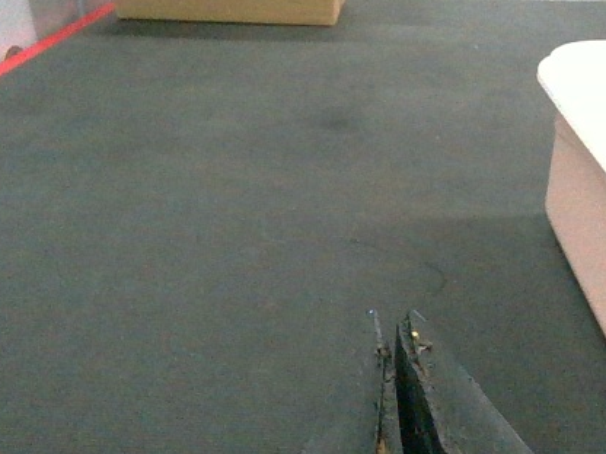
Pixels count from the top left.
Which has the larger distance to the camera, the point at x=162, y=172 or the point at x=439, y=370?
the point at x=162, y=172
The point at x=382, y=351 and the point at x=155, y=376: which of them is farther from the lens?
the point at x=155, y=376
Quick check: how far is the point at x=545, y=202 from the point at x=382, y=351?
52.2 cm
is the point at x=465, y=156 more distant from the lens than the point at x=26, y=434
yep
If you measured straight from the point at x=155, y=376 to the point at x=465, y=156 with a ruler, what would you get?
42.2 cm
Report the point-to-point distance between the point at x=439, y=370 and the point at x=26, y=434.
34.6 cm
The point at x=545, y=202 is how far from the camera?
56.0 cm
